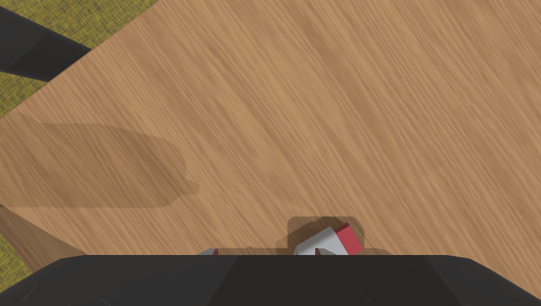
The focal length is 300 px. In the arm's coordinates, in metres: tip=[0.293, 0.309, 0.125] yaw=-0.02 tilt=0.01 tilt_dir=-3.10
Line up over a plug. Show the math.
Plug: pixel (332, 241)
Spot straight below the gripper: (267, 210)
Error right in the image ≈ 0.050 m
Error up in the image ≈ -0.019 m
Image right, in the arm's axes = (cos(yaw), sin(yaw)) = (cos(-0.02), sin(-0.02)) = (1.000, -0.020)
Image up, in the arm's axes = (-sin(yaw), cos(yaw)) = (0.020, 1.000)
Move = error right * image right + error up * image up = 0.050 * (1.000, -0.020) + (-0.019) * (0.020, 1.000) = (0.050, -0.020) m
Goal = tip + move = (0.293, 0.309) + (0.050, -0.020) = (0.343, 0.289) m
Distance to move = sqrt(0.050^2 + (-0.020)^2) = 0.054 m
Lined up already (within 0.02 m)? 0.054 >= 0.02, so no
